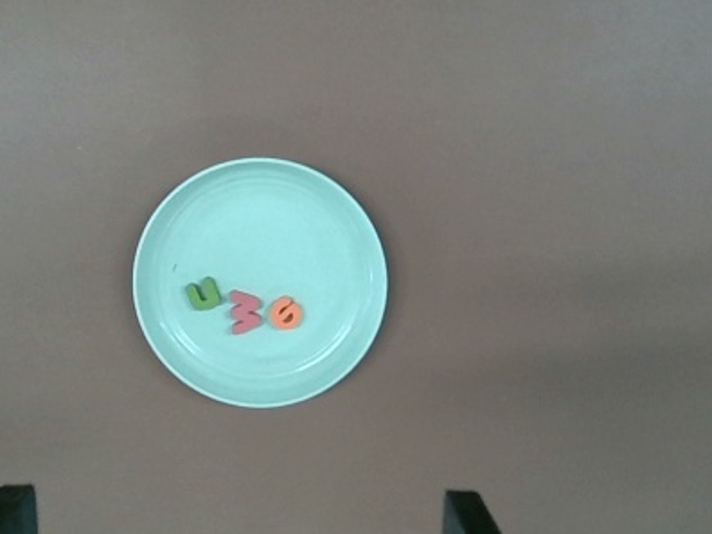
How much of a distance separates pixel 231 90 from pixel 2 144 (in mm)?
189

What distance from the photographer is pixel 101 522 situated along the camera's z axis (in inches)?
23.30

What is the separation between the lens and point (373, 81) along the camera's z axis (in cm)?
54.3

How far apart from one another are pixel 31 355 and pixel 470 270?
37.1cm

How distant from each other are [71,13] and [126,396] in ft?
1.027

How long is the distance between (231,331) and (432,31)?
0.286 meters

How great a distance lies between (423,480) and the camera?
0.604 meters

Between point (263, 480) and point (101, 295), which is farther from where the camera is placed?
point (263, 480)

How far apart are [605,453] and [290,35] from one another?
0.433 m

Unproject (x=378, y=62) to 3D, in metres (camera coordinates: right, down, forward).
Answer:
(0.017, -0.159, 0.541)

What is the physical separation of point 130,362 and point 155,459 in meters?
0.088

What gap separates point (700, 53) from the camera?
0.557 m

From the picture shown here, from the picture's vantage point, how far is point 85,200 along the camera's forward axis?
0.543 m

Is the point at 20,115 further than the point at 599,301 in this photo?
No

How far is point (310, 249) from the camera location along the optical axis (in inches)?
21.91

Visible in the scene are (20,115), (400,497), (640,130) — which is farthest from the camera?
(400,497)

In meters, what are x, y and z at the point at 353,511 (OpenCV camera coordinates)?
(-0.003, 0.210, 0.605)

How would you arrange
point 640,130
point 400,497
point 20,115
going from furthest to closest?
point 400,497 > point 640,130 > point 20,115

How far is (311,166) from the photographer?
55.1 cm

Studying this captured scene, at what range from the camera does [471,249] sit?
0.571 meters

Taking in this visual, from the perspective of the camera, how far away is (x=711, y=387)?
60.6cm

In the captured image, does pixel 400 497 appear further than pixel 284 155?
Yes

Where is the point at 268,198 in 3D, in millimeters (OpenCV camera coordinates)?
(-69, -54, 546)
